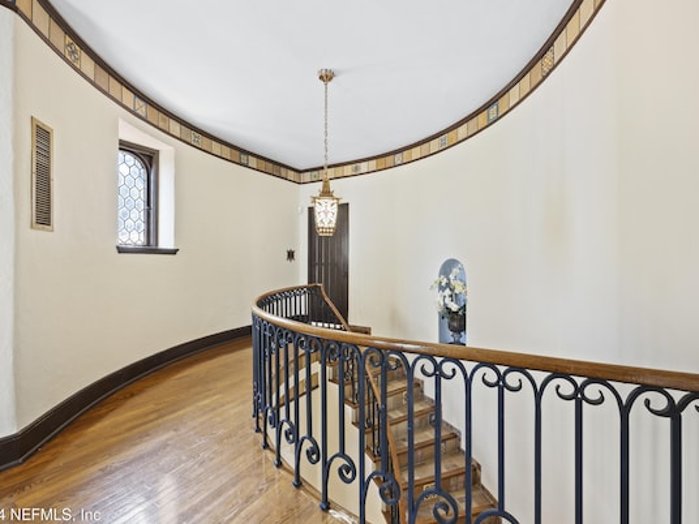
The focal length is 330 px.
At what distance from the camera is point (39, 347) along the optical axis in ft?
7.49

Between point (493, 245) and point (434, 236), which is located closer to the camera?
point (493, 245)

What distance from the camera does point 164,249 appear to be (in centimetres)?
381

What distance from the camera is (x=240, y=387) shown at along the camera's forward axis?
126 inches

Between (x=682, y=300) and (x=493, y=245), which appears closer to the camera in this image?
(x=682, y=300)

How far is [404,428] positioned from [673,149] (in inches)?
152

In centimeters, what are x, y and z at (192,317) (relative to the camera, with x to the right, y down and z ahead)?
(-189, 68, 425)

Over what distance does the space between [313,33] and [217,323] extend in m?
3.69

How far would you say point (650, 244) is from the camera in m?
1.29

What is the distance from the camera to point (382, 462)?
1.50 metres

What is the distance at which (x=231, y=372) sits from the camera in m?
3.65

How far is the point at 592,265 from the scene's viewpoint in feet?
5.68

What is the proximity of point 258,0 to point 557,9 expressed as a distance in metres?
1.83

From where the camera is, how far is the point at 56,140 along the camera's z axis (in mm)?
2468

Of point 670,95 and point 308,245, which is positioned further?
point 308,245

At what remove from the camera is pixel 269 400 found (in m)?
2.14

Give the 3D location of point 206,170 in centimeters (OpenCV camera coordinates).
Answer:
(-182, -119, 447)

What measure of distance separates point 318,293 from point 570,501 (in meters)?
3.88

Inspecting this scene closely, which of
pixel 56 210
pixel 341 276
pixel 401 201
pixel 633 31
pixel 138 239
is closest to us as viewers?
pixel 633 31

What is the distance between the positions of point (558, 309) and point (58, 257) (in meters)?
3.41

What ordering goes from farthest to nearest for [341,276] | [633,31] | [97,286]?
[341,276], [97,286], [633,31]

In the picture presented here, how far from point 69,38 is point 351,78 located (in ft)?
6.71

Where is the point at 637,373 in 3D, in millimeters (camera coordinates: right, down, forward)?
(886, 343, 958)
